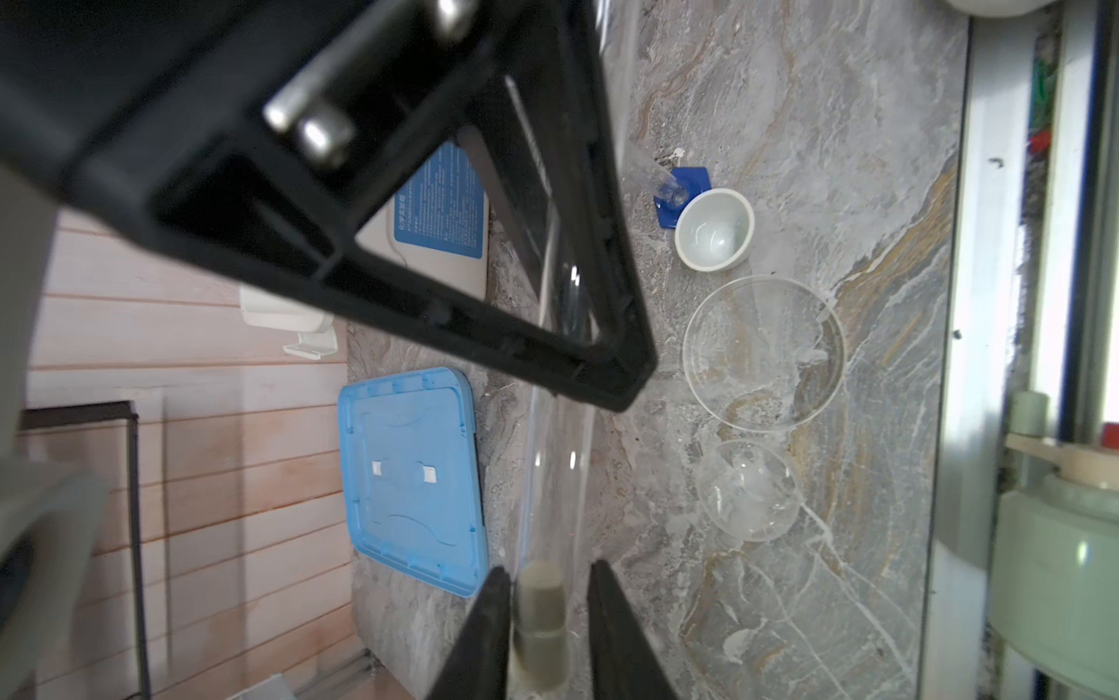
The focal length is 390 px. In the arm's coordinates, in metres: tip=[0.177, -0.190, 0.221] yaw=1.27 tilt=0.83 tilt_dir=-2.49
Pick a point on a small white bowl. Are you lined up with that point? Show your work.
Small white bowl: pixel (717, 217)
Going straight down, the gripper lands at: (761, 437)
Gap right in the image ≈ -0.023 m
Gap up in the image ≈ 0.133 m
Image right, in the arm's axes = (cos(yaw), sin(yaw)) = (cos(1.27), sin(1.27)) = (0.296, 0.955)
Image up, in the arm's axes = (-sin(yaw), cos(yaw)) = (-0.955, 0.296)
Move = gap right · image right + gap up · image up = -0.023 · (0.296, 0.955) + 0.133 · (-0.955, 0.296) = (-0.134, 0.017) m
Target = tip + move = (0.177, -0.190) + (-0.134, 0.017) = (0.043, -0.173) m
Length of the move = √((-0.134)² + 0.017²) = 0.135 m
Lined up (within 0.02 m)? 0.135 ≥ 0.02, so no
